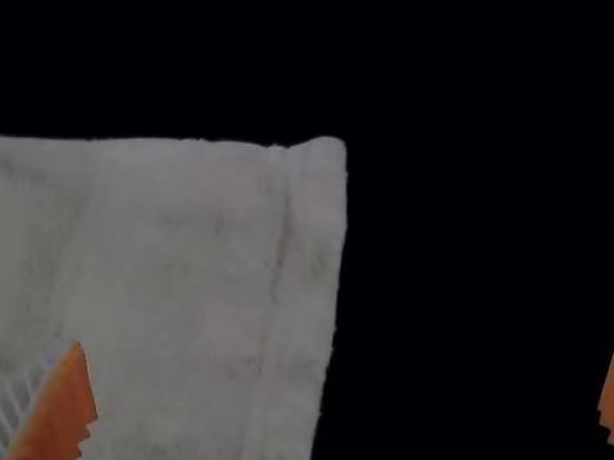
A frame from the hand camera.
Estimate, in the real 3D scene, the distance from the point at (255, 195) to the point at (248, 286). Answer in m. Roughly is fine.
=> 0.03 m
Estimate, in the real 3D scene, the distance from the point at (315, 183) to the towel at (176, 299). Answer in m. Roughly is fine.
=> 0.06 m
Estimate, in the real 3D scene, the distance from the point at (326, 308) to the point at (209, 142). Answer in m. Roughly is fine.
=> 0.07 m
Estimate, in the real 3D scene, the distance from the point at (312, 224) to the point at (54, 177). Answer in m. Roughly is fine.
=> 0.09 m
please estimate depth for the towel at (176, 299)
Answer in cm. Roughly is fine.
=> 21 cm
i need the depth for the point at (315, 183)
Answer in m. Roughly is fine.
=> 0.23 m
